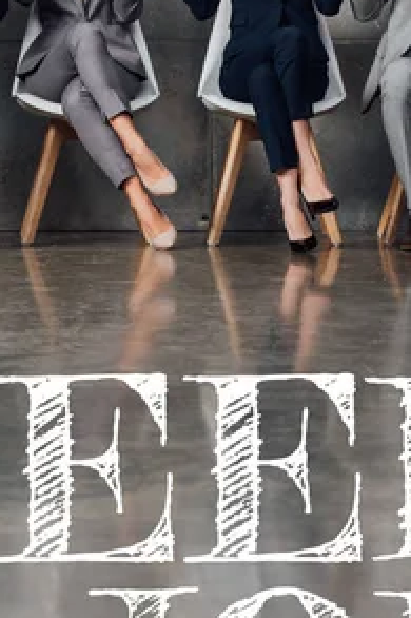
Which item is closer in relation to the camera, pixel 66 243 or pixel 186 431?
pixel 186 431

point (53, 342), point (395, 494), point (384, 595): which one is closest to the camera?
point (384, 595)

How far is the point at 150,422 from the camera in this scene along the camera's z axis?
2.46 metres

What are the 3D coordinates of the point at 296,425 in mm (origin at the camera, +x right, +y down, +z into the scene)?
(128, 163, 2457)

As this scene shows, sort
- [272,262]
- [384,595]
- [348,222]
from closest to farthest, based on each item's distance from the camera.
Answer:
1. [384,595]
2. [272,262]
3. [348,222]

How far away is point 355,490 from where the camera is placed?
208 centimetres

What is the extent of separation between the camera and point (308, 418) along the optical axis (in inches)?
98.2

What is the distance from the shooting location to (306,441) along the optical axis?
234 centimetres

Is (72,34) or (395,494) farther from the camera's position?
(72,34)

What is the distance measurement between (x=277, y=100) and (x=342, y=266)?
2.46 ft

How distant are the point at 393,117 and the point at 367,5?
0.39 meters

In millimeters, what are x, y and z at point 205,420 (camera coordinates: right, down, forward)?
(0, 159, 2487)

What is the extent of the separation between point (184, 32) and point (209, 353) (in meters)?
3.40

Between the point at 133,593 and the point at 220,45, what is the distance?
402cm

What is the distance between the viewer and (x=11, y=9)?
6.16 m

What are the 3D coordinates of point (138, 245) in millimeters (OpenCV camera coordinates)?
(-211, -197, 5468)

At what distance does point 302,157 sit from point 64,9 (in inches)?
36.9

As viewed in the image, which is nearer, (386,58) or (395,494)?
(395,494)

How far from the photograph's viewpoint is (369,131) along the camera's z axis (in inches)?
247

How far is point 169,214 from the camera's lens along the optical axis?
6283 millimetres

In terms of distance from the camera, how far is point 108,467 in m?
2.21

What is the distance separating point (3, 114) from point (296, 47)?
141 centimetres

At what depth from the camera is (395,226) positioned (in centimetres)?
569
